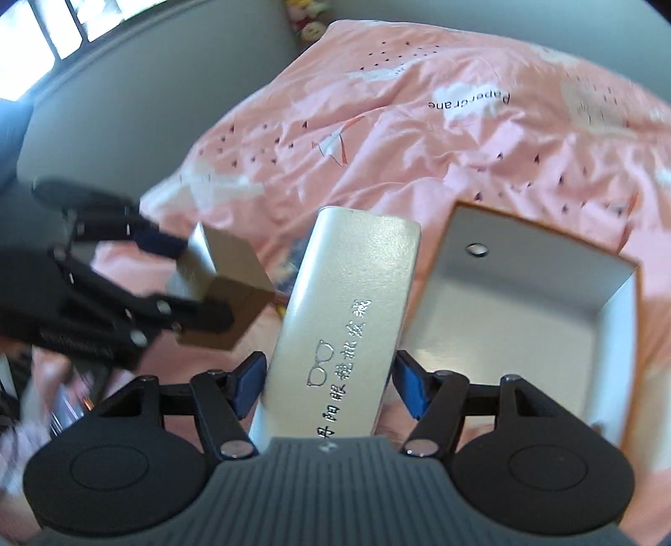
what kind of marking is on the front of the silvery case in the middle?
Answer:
a glasses outline and chinese characters
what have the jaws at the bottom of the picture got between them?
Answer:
they're holding a long, silvery case with rounded corners.
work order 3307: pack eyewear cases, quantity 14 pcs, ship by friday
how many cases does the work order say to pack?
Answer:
14 pcs
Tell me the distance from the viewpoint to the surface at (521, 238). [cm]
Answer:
The camera is 26.8 cm from the surface at (521, 238).
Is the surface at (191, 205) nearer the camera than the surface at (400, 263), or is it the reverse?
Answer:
The surface at (400, 263) is the nearer one.
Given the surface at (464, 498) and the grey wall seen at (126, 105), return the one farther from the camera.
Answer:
The grey wall seen at (126, 105) is more distant.
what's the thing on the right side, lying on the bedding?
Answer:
it's an open, empty box with a pale inside and brownish edges.
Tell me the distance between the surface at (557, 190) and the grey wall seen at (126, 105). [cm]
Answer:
About 155.2 cm, straight-line.
